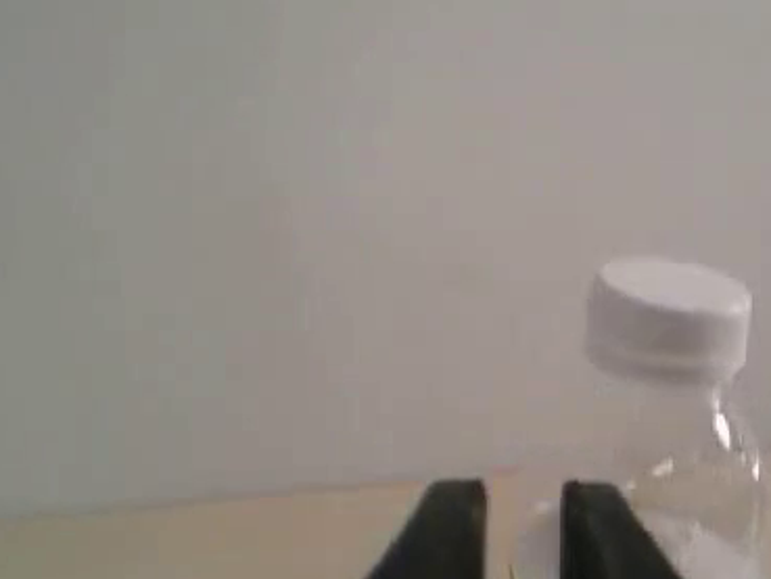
distance camera to the white bottle cap: 222 millimeters
the white bottle cap width across: 36 millimeters
